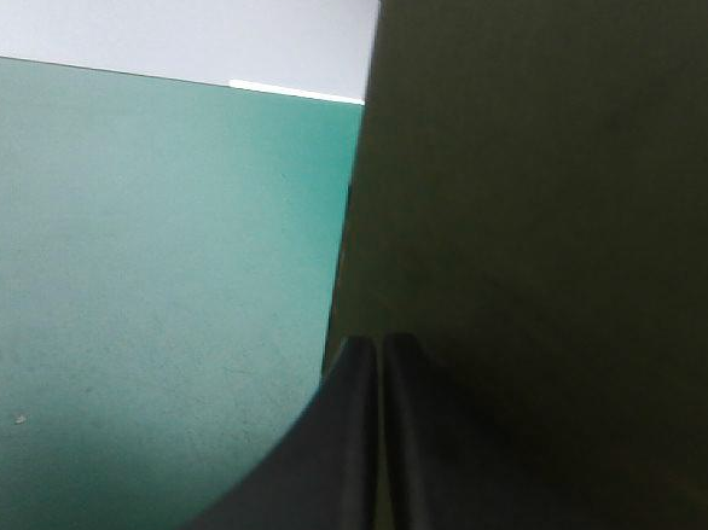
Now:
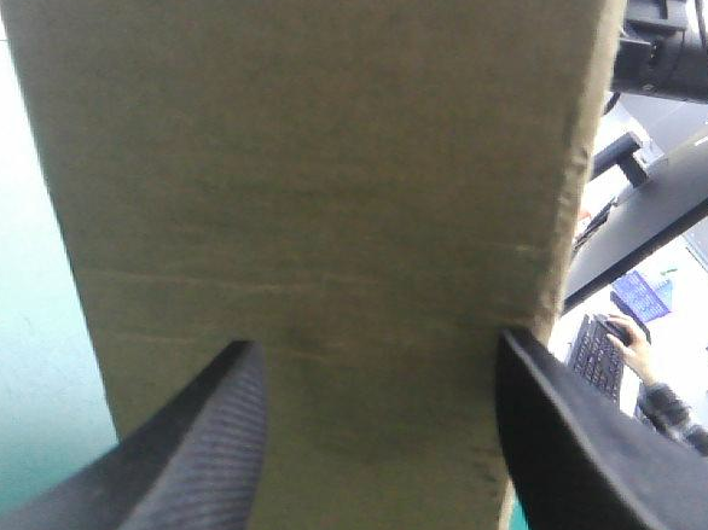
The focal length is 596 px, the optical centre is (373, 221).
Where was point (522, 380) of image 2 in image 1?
on the gripper
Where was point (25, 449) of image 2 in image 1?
[147, 433]
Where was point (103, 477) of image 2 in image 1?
on the gripper
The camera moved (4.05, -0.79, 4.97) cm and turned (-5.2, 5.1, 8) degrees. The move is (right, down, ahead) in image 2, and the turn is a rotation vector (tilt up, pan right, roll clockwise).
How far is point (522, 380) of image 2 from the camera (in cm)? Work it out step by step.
In image 1: it moves with the camera, so can't triangulate
Estimated depth ≈ 10.0 cm
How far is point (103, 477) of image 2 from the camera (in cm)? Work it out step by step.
In image 1: it moves with the camera, so can't triangulate
Estimated depth ≈ 7.3 cm
